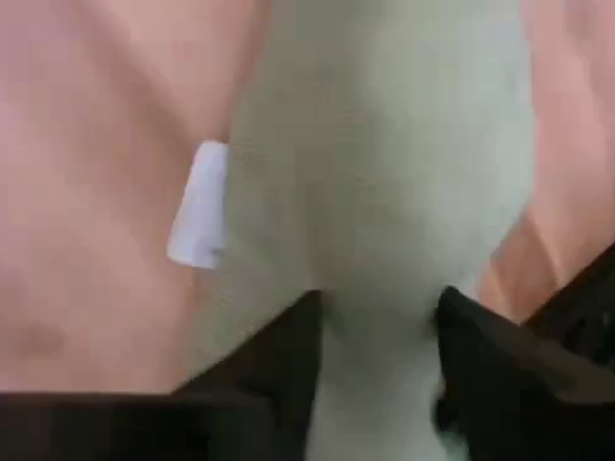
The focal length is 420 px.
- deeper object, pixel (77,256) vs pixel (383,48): pixel (77,256)
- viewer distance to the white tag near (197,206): 16 centimetres
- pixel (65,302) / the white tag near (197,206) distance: 6 centimetres
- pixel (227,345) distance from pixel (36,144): 10 centimetres
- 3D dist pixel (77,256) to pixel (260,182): 7 centimetres
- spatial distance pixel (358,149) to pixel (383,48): 3 centimetres
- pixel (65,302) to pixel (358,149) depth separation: 4 centimetres
